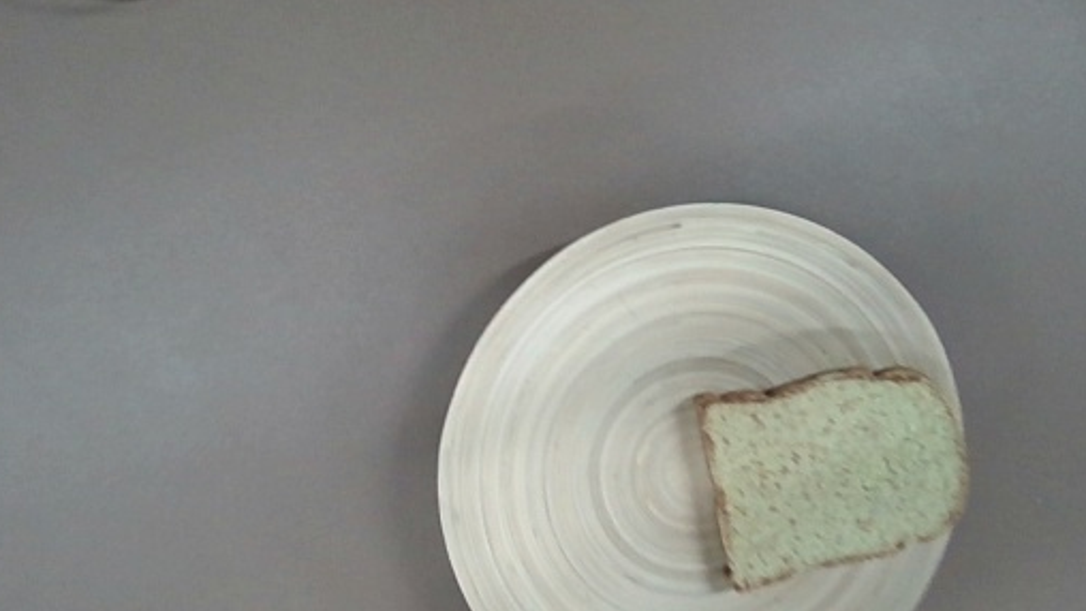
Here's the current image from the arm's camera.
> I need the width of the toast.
5.6 inches
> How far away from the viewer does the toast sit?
18.7 inches
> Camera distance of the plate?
18.4 inches
